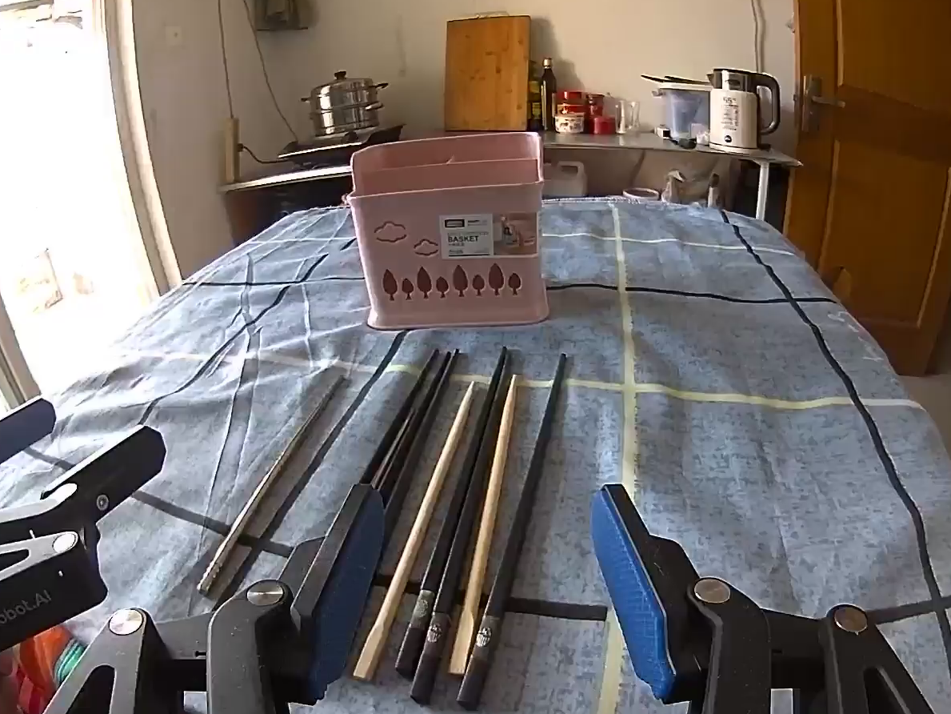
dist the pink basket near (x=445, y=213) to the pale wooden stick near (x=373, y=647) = 28.3 cm.
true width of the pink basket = 13.7 cm.
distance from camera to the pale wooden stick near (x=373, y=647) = 16.8 cm.
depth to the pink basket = 34.2 cm.
